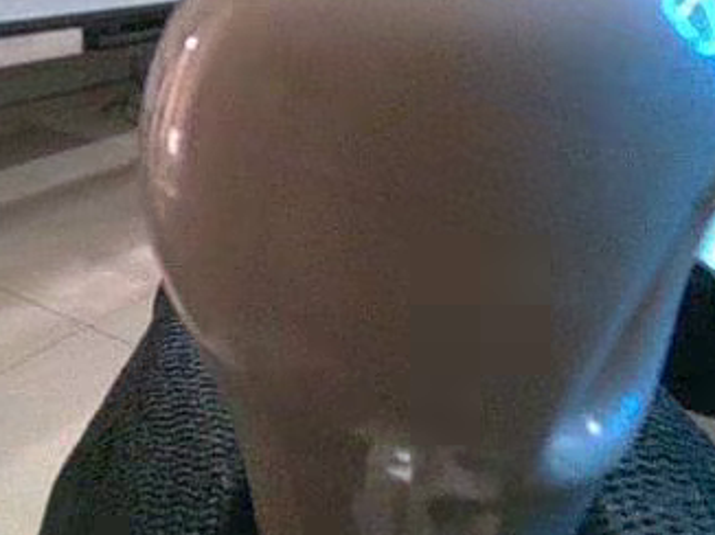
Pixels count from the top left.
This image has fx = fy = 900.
The camera depth at pixel (150,360) is 3 inches.
Seen from the camera, pixel (169,373) lies at a depth of 3 inches.
The camera is separated from pixel (623,167) by 2 inches.
